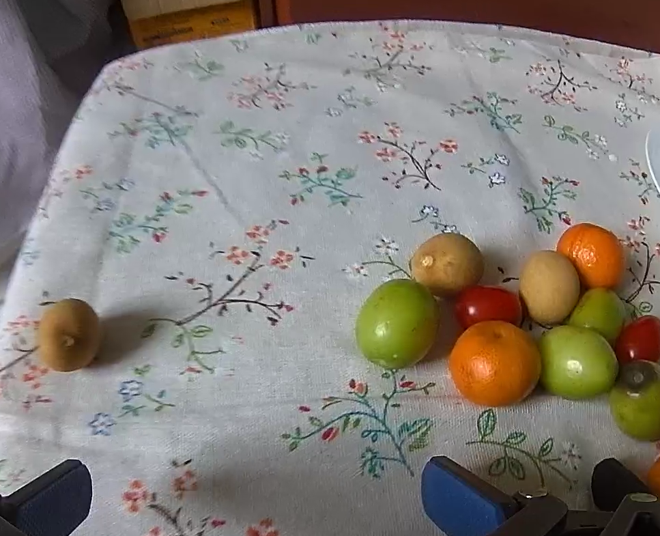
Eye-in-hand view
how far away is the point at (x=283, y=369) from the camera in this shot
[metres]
About 0.190m from the camera.
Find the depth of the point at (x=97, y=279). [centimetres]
The camera is 21.7cm from the point at (x=97, y=279).
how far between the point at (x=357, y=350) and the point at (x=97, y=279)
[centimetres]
Close to 12.2cm.
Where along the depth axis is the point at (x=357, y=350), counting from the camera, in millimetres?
Somewhere near 197mm.
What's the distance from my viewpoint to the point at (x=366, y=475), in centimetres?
Around 16.4cm.
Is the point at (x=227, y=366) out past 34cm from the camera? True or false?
false
